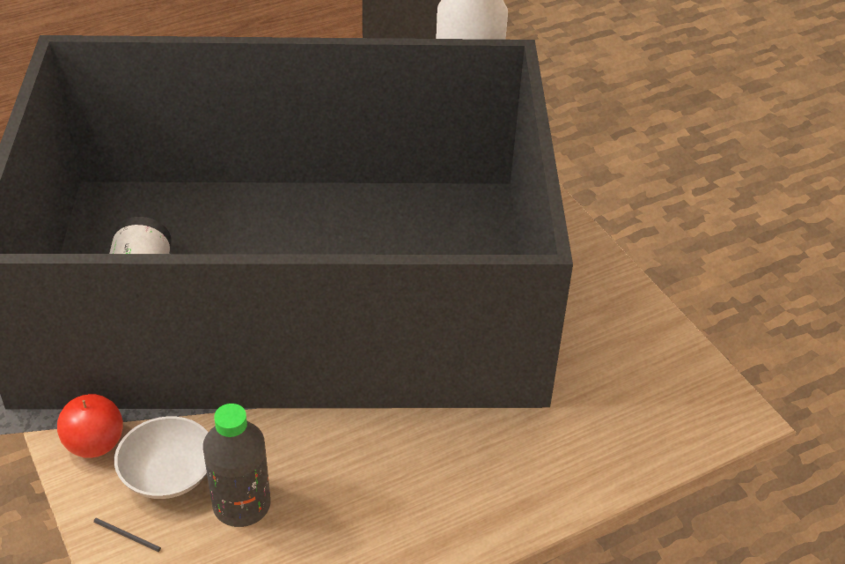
line length the bottle seen at column 237, row 468 to point column 668, row 193 (feet): 5.6
point column 650, row 359 range from camera (feet): 4.5
the bottle seen at column 237, row 468 distance from lens (feet): 3.7
lens-to-bowl seen at column 162, row 457 distance (feet): 4.1
